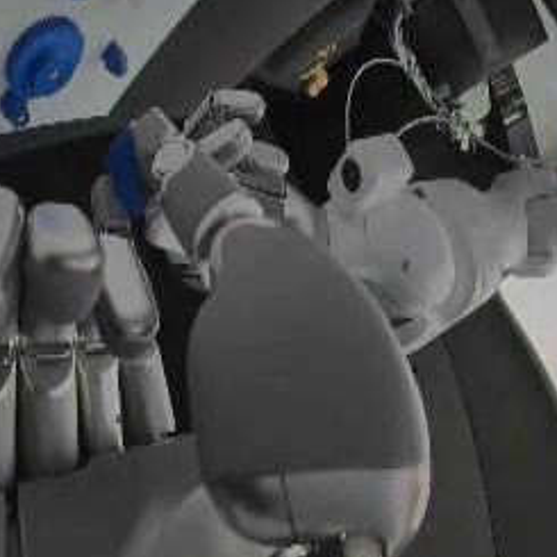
Q: Looking at this photo, what's the depth of the spot at x=12, y=35? I need it in cm.
A: 11.1 centimeters
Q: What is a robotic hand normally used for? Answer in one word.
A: Grasping
Q: Which is nearer to the camera, would you say: the round blue disc at x=46, y=60 or the spot at x=153, y=32?
A: the round blue disc at x=46, y=60
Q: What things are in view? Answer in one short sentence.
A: Grey robot hands and a robot arm, blue plastic parts, some cables, and a small yellowish object are in view.
Q: distance the round blue disc at x=46, y=60 and the spot at x=12, y=35
I need it in cm.
A: 2.8 centimeters
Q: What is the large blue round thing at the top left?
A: It is a blue disc with a toothed edge, which looks like a gear.
Q: How far is the spot at x=35, y=12 from me, looking through this camera? I need it in cm.
A: 11.4 centimeters
